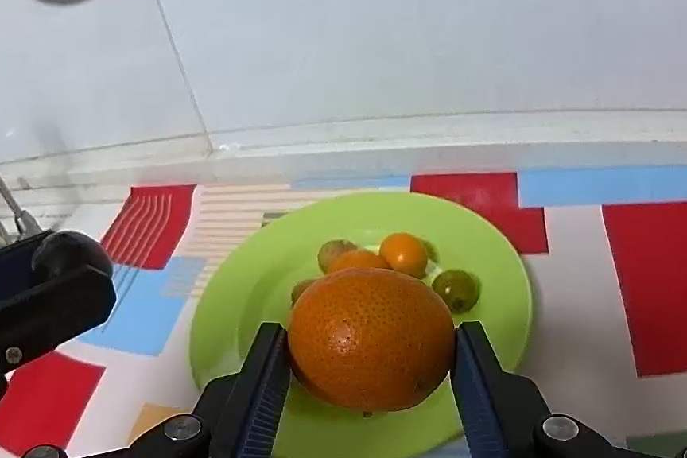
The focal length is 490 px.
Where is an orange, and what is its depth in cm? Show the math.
Position in the image: (369, 336)
Edge pixels: (288, 339), (453, 339)
Size in the image = 453 - 288 = 165 px
True size ≈ 3.8 cm
Depth = focal length * true size / size in the image = 490 * 3.8 / 165 = 11.3 cm
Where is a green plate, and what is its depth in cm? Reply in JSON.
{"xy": [250, 289], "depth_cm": 33.3}
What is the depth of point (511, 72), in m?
0.35
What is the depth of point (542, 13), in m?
0.31
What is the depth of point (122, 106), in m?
0.43
